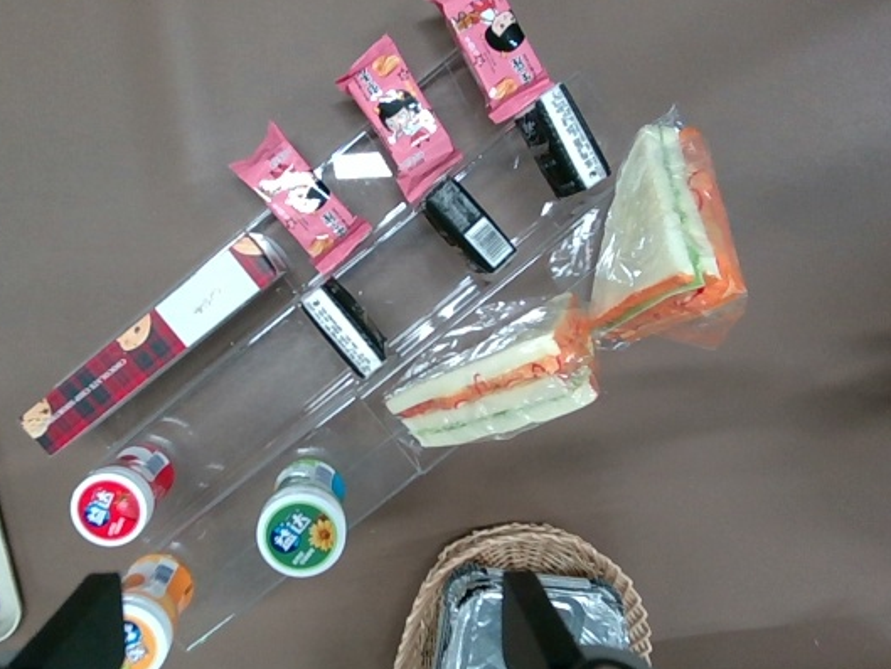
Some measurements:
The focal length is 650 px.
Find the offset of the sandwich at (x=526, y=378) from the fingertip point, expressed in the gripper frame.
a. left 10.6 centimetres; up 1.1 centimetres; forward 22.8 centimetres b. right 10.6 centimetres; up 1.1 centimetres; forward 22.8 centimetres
b. right 10.6 centimetres; up 1.1 centimetres; forward 22.8 centimetres
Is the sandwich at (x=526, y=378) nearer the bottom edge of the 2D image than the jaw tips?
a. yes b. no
b. no
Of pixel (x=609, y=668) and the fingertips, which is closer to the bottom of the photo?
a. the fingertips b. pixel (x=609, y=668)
b. pixel (x=609, y=668)
